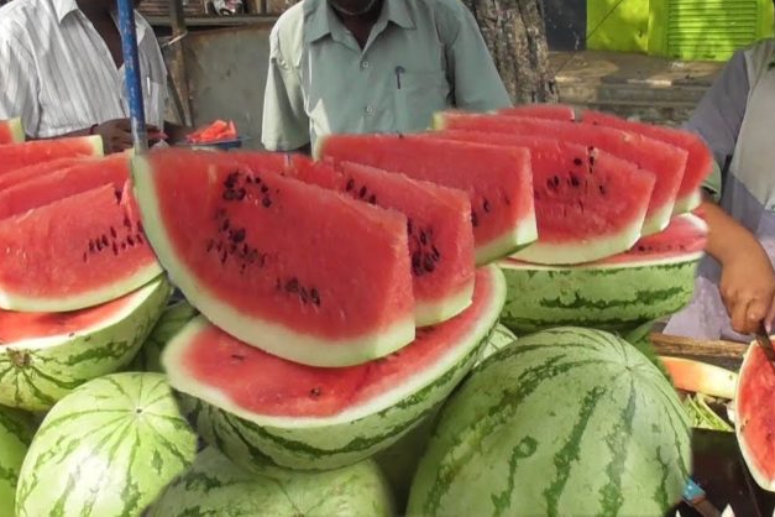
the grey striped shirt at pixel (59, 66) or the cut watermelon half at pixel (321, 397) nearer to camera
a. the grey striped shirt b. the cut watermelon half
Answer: b. the cut watermelon half
